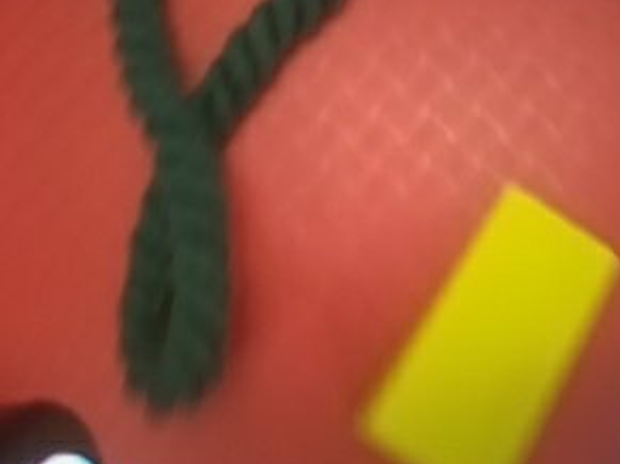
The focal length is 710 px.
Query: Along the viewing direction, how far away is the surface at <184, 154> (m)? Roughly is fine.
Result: About 0.18 meters.
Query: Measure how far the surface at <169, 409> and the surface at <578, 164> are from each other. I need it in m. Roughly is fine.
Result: About 0.12 meters.
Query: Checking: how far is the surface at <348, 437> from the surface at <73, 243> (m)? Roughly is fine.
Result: About 0.09 meters.
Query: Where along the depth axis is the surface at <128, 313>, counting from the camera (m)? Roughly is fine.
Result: About 0.18 meters.
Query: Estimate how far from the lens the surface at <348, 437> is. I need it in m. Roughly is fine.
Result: About 0.18 meters.
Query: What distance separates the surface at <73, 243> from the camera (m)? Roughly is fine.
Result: About 0.19 meters.
